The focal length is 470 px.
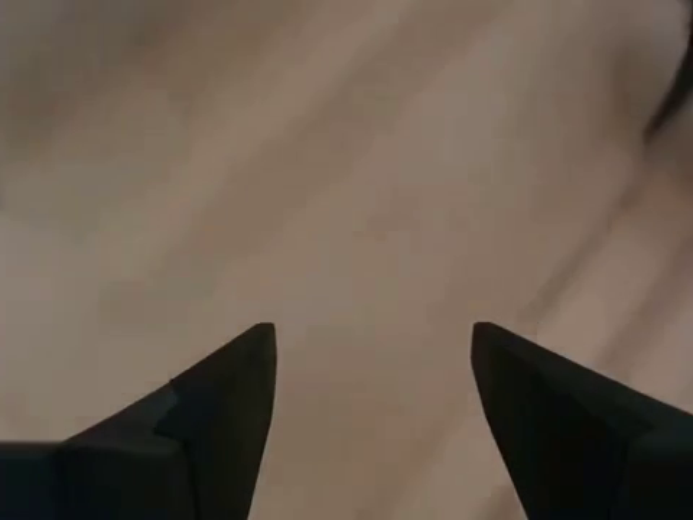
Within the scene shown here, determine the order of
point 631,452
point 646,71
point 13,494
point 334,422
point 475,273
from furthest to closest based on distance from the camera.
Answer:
1. point 646,71
2. point 475,273
3. point 334,422
4. point 631,452
5. point 13,494

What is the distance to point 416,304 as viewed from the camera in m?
0.28

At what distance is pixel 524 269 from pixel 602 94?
0.14m

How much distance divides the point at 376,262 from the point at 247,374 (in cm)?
20.5

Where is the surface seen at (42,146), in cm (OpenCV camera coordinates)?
(-18.4, -6.9, 27.7)

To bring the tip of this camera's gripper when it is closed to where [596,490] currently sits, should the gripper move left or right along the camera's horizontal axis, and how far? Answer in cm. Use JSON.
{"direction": "right", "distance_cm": 2.8}

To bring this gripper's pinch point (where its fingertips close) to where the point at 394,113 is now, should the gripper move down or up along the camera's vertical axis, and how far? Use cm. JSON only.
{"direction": "up", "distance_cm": 11.5}

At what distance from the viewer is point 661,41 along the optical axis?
338mm

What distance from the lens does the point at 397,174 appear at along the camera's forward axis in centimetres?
29.6

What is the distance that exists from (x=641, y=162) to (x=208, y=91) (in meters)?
0.29

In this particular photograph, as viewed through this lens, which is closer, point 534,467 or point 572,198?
point 534,467

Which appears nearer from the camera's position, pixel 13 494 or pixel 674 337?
pixel 13 494

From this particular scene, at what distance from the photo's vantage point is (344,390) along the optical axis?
0.26 m

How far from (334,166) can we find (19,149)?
0.19 metres

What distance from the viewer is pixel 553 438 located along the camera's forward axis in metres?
0.07

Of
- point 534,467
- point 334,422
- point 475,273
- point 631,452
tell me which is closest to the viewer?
point 631,452

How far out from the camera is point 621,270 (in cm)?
29.6

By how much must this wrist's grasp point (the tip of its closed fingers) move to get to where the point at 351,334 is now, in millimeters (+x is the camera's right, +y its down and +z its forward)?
(-4, 23, 161)

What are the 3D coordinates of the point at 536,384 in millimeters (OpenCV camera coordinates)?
(32, 21, 79)

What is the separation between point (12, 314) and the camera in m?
0.25

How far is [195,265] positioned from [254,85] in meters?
0.12

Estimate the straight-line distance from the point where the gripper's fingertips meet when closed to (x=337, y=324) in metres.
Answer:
0.16

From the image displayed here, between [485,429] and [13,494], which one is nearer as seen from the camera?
[13,494]

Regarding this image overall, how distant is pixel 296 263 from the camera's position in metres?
0.28

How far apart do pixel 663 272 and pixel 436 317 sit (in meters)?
0.15

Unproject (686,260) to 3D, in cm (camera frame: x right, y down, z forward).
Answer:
(21.7, 0.0, 30.2)

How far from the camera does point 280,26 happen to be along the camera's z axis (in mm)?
311
